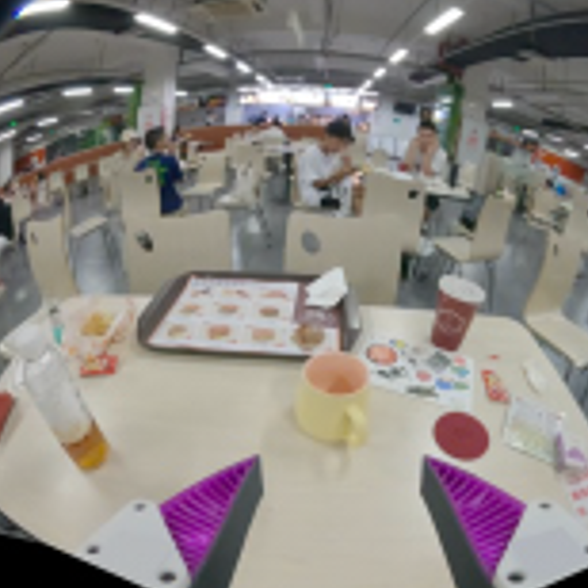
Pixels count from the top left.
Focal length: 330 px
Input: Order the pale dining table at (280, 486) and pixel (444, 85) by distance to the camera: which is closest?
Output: The pale dining table at (280, 486)
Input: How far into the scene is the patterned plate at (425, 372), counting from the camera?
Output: 52.8 cm
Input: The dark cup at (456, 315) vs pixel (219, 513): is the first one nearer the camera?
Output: No
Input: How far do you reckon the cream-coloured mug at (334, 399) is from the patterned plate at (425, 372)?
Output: 24.0 cm
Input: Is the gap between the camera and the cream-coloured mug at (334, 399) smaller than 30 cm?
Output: No
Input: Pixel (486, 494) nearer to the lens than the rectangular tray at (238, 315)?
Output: Yes
